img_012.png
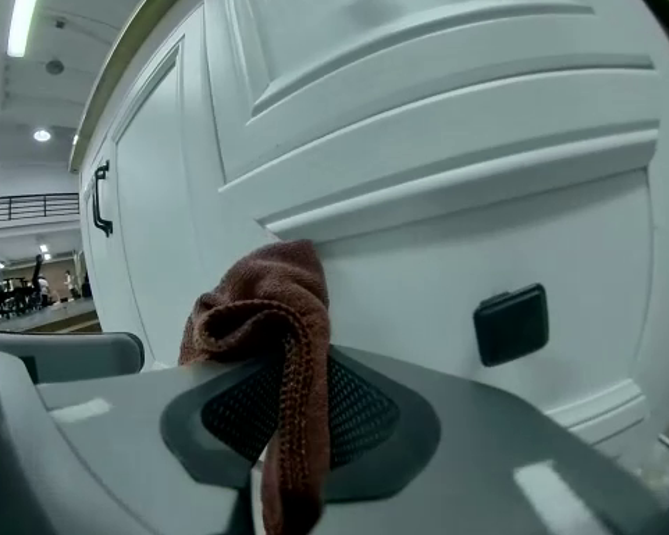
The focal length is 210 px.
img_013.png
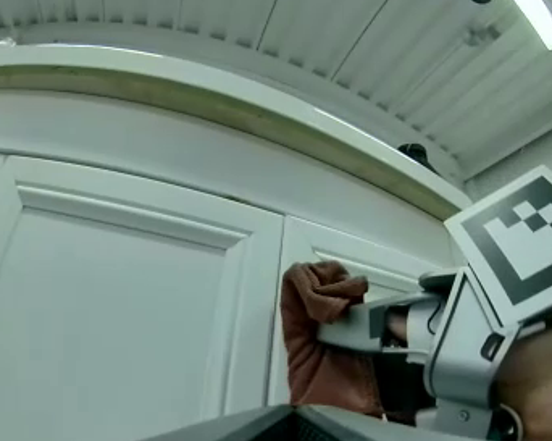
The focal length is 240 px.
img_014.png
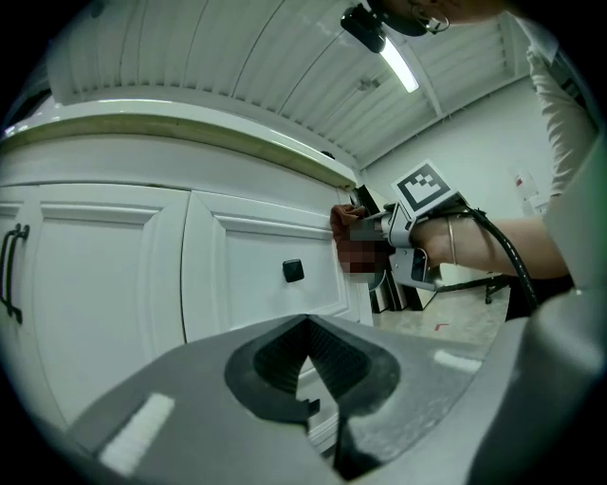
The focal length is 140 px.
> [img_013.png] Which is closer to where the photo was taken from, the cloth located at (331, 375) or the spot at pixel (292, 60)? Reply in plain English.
For the cloth located at (331, 375) versus the spot at pixel (292, 60), closer to the camera is the cloth located at (331, 375).
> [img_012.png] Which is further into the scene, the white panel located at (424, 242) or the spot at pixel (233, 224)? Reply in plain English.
Of the white panel located at (424, 242) and the spot at pixel (233, 224), the one with the larger depth is the spot at pixel (233, 224).
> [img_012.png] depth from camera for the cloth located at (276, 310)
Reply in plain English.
From where the picture was taken, the cloth located at (276, 310) is about 8.9 centimetres away.
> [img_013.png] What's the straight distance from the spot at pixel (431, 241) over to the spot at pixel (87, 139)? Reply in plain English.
The vector from the spot at pixel (431, 241) to the spot at pixel (87, 139) has a length of 45.2 centimetres.
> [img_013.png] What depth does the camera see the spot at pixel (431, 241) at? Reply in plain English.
The spot at pixel (431, 241) appears at a camera distance of 33.2 centimetres.
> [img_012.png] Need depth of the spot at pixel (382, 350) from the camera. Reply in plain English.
The camera is separated from the spot at pixel (382, 350) by 11.1 centimetres.
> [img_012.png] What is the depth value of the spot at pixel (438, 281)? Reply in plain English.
The depth of the spot at pixel (438, 281) is 9.4 centimetres.
